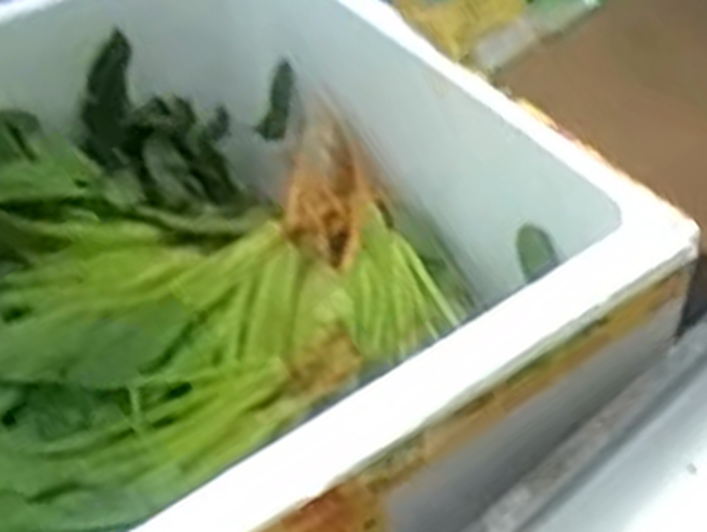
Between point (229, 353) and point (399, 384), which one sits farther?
point (229, 353)

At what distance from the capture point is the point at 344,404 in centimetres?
71.2

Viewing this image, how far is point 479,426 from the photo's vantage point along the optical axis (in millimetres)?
767

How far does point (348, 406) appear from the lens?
28.02 inches

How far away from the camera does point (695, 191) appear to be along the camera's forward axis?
4.436ft

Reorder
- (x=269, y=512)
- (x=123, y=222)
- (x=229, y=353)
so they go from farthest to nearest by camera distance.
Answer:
(x=123, y=222)
(x=229, y=353)
(x=269, y=512)

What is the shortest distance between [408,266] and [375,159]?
101 mm

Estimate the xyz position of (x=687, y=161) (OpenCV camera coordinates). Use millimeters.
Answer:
(330, -104, 1378)

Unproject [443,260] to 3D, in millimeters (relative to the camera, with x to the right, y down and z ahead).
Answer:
(63, -4, 991)

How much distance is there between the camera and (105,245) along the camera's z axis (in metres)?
0.978

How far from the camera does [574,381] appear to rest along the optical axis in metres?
0.803

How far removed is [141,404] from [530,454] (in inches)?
9.43

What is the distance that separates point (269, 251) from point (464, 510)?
9.64 inches

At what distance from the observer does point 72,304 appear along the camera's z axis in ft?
3.043

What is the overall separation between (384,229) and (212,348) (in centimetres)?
15.7

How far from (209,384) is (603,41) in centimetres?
74.9

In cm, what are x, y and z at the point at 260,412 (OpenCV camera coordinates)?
(-5.6, 8.9, 86.2)

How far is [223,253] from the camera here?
0.960m

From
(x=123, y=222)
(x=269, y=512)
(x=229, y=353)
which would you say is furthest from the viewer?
(x=123, y=222)

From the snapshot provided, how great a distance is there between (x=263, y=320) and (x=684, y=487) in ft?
0.941

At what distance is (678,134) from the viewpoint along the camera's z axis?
139.7cm

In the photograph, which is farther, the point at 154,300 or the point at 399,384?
the point at 154,300
